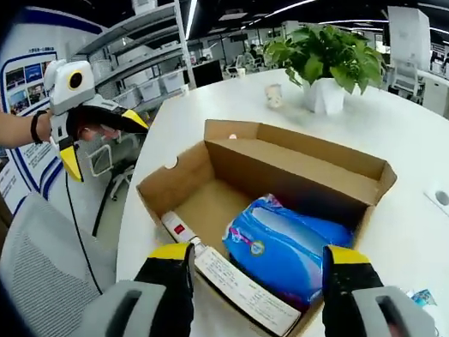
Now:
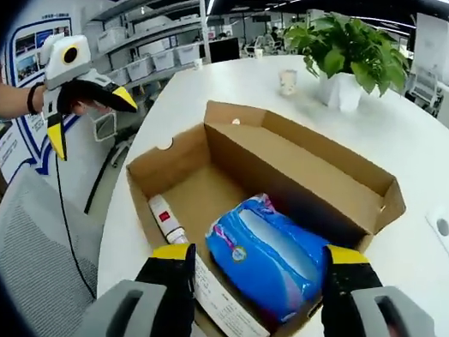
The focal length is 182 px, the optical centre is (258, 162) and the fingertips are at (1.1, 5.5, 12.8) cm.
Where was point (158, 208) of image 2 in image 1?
[171, 223]
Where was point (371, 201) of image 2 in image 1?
[368, 184]
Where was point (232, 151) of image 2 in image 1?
[234, 163]
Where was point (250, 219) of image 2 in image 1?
[262, 215]
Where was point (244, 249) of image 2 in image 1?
[262, 242]
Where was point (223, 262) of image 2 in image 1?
[243, 259]
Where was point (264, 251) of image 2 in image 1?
[280, 240]
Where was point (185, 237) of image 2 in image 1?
[202, 245]
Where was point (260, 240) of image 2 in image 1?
[275, 231]
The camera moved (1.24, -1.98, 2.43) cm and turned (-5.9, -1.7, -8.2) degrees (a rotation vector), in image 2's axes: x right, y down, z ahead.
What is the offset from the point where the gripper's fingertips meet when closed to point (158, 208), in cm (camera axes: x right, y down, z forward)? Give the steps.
In image 1: (171, 223)
Lens distortion: large, but it has little effect on this depth
Without the rotation = (171, 223) rotated by (5.9, 1.7, 8.2) degrees = (173, 190)
Disparity in y = 190 - 208 = -18 px
Pixels from centre = 190 - 162 = 28 px
Depth = (focal length × move down - pixels from centre × move ahead) / disparity = (182 × (-1.98) - 28 × 2.43) / (-18) = (-360.36 - 68.04) / (-18) = -428.4 / (-18) = 23.8 cm
Right of the camera ≈ -15.2 cm
Down from the camera ≈ 7.0 cm
Offset = (right, down, depth) - fingertips = (-15.2, 7.0, 23.8) - (1.1, 5.5, 12.8) = (-16.3, 1.5, 11.0) cm
Between the fingers? no
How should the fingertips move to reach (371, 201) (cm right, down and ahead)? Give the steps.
In image 1: (368, 184)
Lens distortion: large, but it has little effect on this depth
Without the rotation = (368, 184) rotated by (5.9, 1.7, 8.2) degrees = (371, 181)
Disparity in y = 181 - 201 = -20 px
Pixels from centre = 181 - 162 = 19 px
Depth = (focal length × move down - pixels from centre × move ahead) / disparity = (182 × (-1.98) - 19 × 2.43) / (-20) = (-360.36 - 46.17) / (-20) = -406.53 / (-20) = 20.3 cm
Right of the camera ≈ 14.9 cm
Down from the camera ≈ 5.1 cm
Offset = (right, down, depth) - fingertips = (14.9, 5.1, 20.3) - (1.1, 5.5, 12.8) = (13.8, -0.4, 7.5) cm
Between the fingers? no
